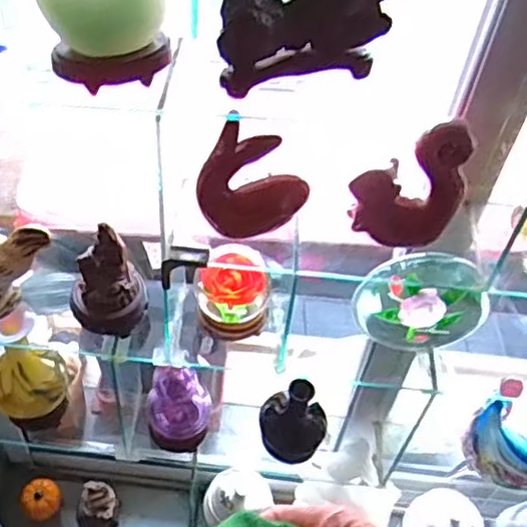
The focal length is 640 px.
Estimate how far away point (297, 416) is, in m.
0.708
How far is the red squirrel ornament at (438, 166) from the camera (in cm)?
49.1
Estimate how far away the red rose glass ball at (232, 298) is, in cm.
62.9
